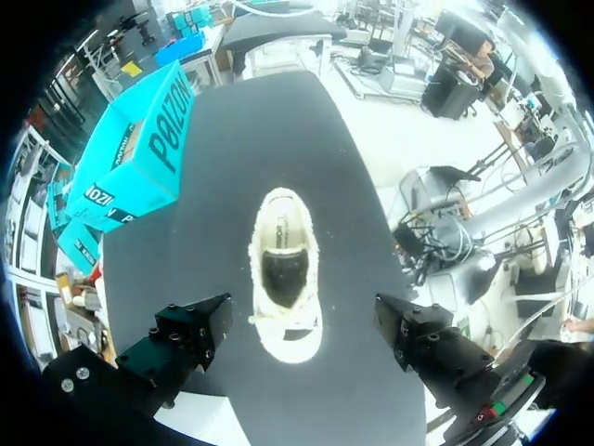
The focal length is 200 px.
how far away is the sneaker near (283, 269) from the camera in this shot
Approx. 24.1 centimeters.
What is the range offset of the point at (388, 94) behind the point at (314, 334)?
Approx. 113.8 centimeters.
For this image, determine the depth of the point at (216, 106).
Approx. 42.4 centimeters.
